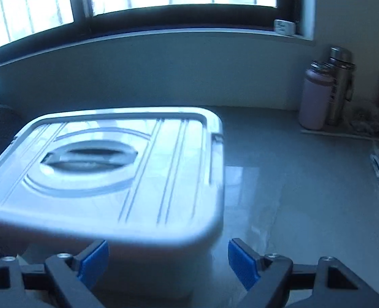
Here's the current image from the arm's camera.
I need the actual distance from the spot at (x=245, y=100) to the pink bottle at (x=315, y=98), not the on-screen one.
Around 221 mm.
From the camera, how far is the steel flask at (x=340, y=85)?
About 617 mm from the camera.
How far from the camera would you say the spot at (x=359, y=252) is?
Looks like 338 mm.
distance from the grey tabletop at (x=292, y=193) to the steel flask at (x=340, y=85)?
Around 397 mm.
